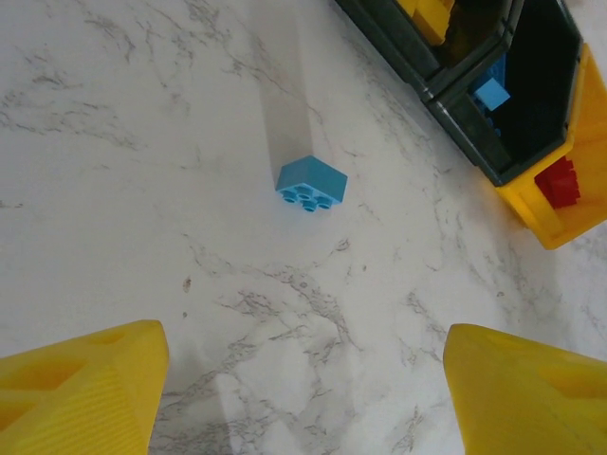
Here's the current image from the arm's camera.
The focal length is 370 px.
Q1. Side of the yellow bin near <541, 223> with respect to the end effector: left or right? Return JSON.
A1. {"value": "right"}

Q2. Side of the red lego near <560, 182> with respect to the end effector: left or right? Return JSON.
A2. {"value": "right"}

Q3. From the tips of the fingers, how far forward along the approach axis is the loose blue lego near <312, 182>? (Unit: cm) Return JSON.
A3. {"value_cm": 13.7}

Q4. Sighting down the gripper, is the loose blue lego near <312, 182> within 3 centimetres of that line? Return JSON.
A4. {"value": true}

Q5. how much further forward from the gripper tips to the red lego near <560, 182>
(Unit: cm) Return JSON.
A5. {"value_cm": 29.9}

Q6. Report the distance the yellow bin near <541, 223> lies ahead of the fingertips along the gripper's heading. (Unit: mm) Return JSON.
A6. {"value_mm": 273}

